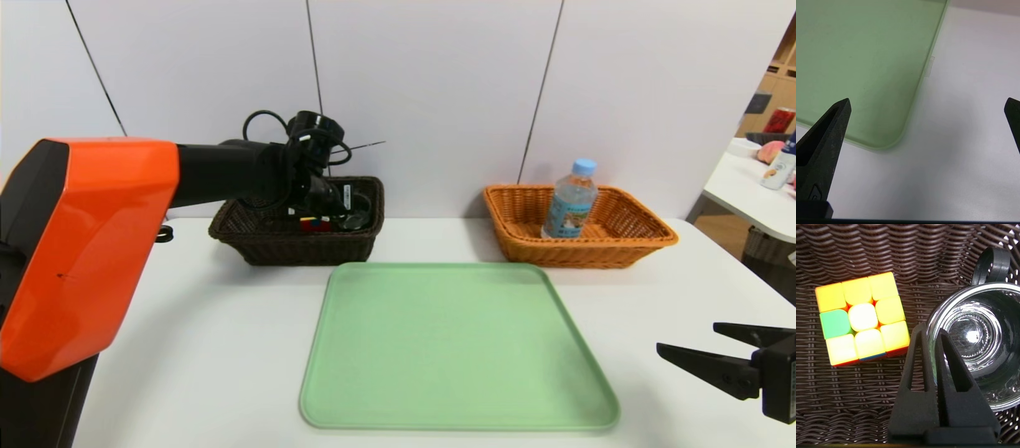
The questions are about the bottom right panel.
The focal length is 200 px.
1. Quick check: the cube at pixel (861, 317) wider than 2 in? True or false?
false
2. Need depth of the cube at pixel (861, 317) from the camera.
137 mm
